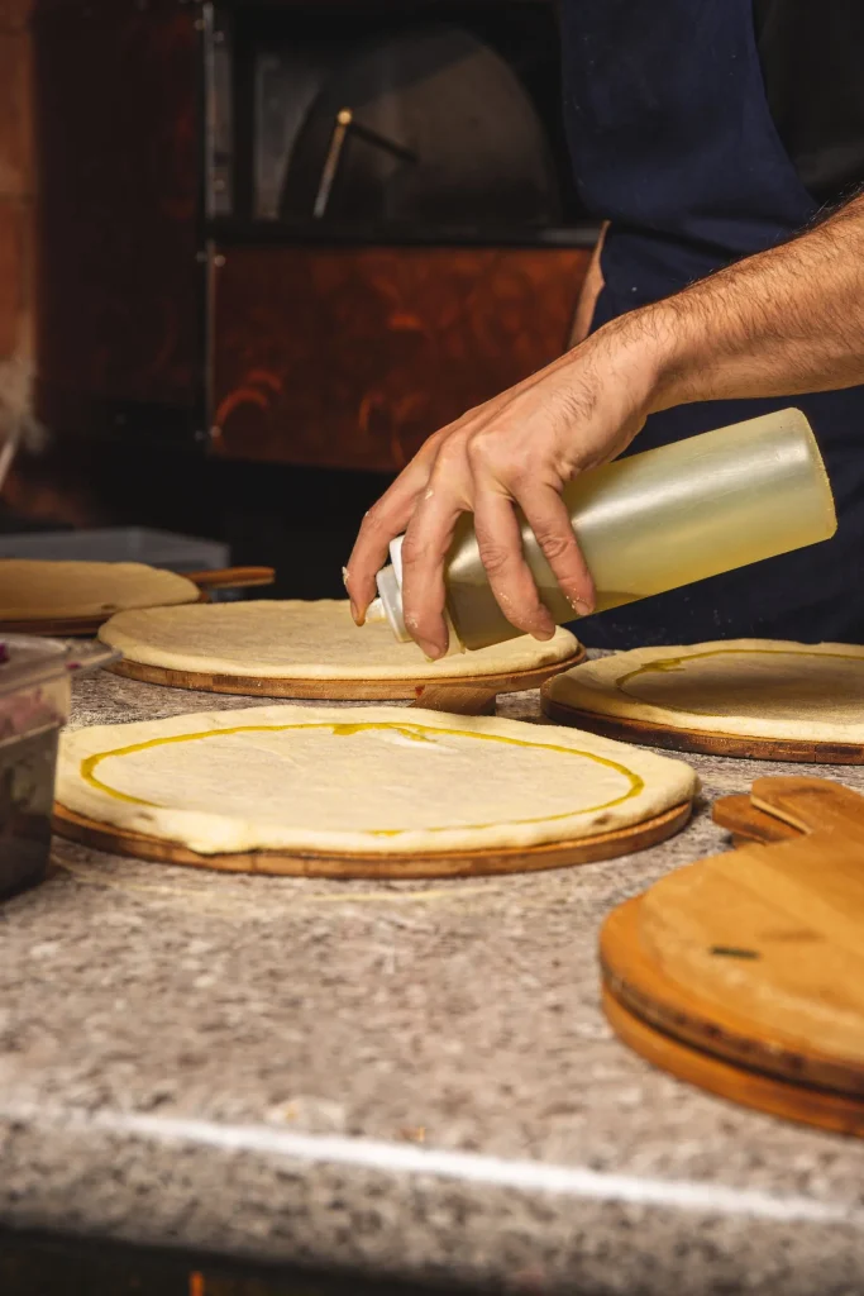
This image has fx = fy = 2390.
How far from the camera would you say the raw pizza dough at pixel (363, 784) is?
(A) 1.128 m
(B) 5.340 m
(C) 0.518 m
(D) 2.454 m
A
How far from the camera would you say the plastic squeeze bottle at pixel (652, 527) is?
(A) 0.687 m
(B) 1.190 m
B
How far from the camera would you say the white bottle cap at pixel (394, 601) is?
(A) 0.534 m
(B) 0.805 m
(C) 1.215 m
C
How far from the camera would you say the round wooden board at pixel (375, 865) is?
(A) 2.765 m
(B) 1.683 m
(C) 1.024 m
C
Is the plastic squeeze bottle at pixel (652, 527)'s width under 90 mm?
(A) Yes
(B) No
A
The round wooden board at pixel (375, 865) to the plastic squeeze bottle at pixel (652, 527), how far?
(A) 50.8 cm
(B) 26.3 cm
B
